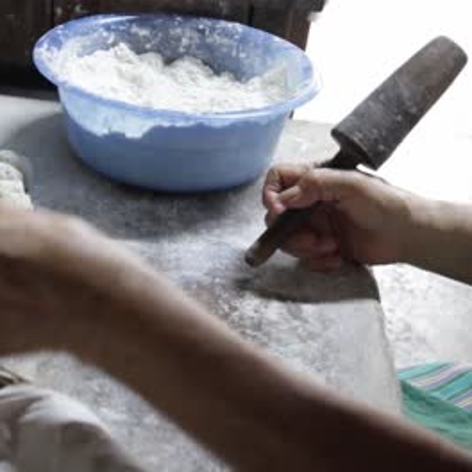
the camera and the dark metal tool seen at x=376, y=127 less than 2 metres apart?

Yes

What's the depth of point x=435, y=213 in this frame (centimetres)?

113.7 centimetres

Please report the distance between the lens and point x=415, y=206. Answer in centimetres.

113.7 centimetres

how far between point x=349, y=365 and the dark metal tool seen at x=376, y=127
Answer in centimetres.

22.0 centimetres

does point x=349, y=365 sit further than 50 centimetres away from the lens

Yes

